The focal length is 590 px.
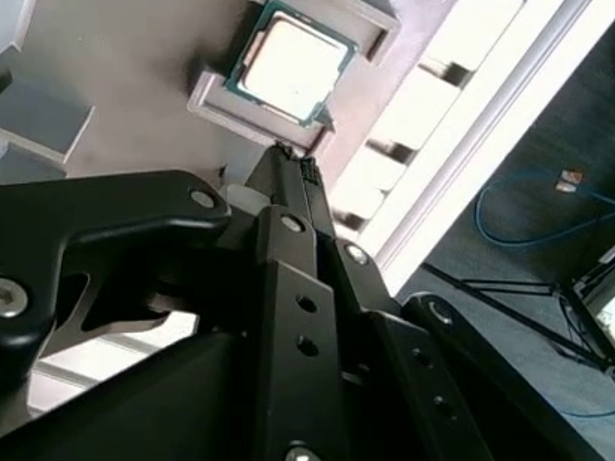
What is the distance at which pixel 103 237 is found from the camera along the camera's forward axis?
91 mm

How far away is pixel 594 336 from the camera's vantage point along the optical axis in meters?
1.18

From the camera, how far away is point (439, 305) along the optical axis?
0.415ft

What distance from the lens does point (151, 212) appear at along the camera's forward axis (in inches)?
3.96

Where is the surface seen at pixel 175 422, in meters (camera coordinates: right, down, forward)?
(-0.016, 0.023, 0.070)

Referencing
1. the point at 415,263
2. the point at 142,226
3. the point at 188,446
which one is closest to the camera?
the point at 188,446

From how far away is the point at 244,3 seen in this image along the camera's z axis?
0.707 ft

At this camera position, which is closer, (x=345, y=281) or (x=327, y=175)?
(x=345, y=281)

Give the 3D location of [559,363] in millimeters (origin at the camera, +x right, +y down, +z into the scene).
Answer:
(649, 345, 1615)

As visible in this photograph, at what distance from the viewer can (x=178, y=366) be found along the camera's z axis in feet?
0.26

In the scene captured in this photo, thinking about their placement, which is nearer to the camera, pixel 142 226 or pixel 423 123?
pixel 142 226

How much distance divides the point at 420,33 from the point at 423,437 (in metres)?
0.18

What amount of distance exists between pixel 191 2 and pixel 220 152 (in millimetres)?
62

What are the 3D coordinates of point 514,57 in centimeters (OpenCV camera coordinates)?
(8.2, -6.9, 24.5)

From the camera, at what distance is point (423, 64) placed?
0.801 feet

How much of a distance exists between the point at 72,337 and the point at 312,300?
0.135ft

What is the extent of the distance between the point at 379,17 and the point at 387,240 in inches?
4.49

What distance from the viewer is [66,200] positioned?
0.09m

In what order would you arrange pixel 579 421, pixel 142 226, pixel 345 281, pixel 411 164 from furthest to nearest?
1. pixel 579 421
2. pixel 411 164
3. pixel 345 281
4. pixel 142 226

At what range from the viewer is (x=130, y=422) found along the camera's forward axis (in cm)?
6.7

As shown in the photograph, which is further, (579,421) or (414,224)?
(579,421)

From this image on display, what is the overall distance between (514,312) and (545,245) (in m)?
0.27
